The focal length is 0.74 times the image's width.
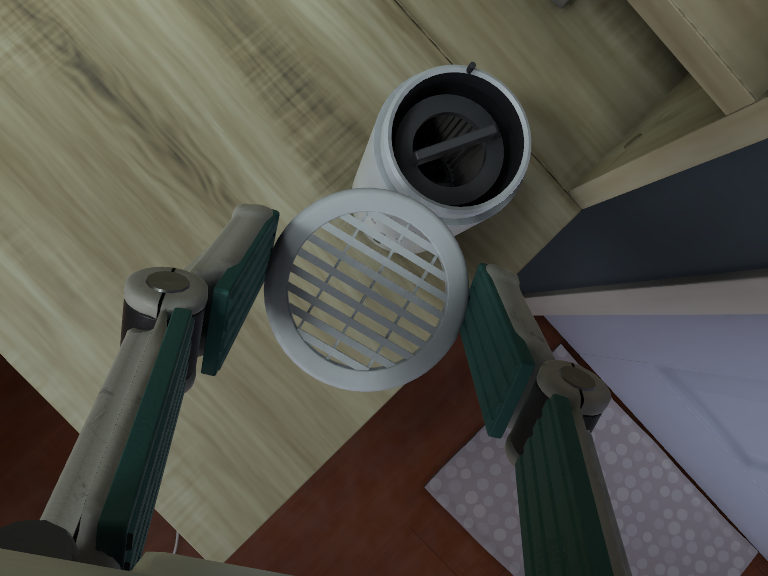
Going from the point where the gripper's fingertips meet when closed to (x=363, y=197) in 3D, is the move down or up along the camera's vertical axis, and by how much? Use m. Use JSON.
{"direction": "up", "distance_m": 0.030}

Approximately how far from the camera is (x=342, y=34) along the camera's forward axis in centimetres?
34.5

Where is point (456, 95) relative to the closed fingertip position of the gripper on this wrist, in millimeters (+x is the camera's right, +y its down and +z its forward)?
(34, -83, 69)

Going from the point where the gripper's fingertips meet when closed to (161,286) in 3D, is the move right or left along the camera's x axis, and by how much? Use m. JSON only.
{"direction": "left", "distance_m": 0.042}

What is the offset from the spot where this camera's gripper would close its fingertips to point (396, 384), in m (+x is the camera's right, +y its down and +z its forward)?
(0.008, 0.030, 0.014)

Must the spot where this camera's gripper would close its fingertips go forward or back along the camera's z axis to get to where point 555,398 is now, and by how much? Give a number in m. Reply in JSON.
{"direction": "back", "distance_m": 0.048}

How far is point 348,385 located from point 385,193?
6.2cm

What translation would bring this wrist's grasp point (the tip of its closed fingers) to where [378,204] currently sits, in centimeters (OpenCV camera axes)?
(0.2, -2.8, 0.6)

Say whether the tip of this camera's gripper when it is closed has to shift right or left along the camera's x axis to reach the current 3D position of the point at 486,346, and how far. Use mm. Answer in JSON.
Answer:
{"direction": "right", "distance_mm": 33}

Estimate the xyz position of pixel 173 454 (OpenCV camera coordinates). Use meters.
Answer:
(-0.118, 0.093, 0.320)

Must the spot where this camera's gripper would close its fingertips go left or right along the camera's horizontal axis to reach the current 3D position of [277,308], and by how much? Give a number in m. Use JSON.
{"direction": "left", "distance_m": 0.030}

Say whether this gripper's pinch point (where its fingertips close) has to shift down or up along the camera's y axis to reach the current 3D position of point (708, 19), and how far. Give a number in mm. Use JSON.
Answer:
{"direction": "up", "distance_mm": 100}

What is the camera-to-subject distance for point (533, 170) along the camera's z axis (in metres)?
0.36

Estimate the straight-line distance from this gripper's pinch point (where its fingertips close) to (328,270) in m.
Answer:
0.02

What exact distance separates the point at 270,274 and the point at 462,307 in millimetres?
62

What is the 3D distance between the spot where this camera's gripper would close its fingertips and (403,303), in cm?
17.1

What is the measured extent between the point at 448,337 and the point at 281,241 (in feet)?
0.20

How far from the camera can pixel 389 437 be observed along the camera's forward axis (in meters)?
1.09

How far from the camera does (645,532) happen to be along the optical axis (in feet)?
3.75

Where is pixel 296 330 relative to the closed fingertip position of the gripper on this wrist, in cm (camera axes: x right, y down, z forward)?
(-2.4, 1.2, 0.9)
